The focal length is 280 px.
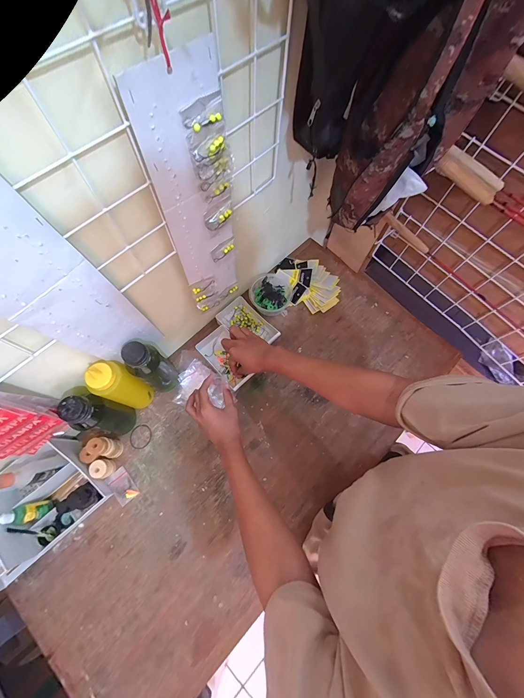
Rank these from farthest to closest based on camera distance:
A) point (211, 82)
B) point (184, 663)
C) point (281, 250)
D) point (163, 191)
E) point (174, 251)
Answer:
point (281, 250) → point (184, 663) → point (174, 251) → point (163, 191) → point (211, 82)

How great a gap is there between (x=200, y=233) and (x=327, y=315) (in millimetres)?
390

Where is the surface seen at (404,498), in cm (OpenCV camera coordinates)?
(15.9, 16.7, 31.6)

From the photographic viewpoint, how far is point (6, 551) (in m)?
0.46

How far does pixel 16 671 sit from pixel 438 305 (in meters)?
1.63

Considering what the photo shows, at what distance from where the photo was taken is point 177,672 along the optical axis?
0.48m

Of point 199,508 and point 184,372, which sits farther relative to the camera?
point 184,372

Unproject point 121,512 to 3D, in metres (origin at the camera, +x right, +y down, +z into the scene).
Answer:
(-0.277, 0.322, 0.558)

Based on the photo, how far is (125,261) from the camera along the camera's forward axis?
0.38m

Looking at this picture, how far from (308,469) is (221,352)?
1.064ft

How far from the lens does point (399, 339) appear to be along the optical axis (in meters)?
0.70

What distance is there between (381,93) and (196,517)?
74.5 cm

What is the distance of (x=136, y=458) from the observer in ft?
1.93

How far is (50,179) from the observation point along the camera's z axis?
0.26m

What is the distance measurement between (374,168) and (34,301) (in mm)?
474

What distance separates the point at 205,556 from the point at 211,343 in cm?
42.7

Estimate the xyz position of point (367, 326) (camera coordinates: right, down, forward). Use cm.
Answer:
(26.5, -5.7, 71.3)

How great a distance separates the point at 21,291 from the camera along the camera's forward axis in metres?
0.28

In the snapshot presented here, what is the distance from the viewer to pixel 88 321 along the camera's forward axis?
381mm

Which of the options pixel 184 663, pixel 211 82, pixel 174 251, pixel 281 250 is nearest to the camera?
pixel 211 82

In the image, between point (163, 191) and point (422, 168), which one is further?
point (422, 168)

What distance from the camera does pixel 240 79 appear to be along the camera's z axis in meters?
0.34
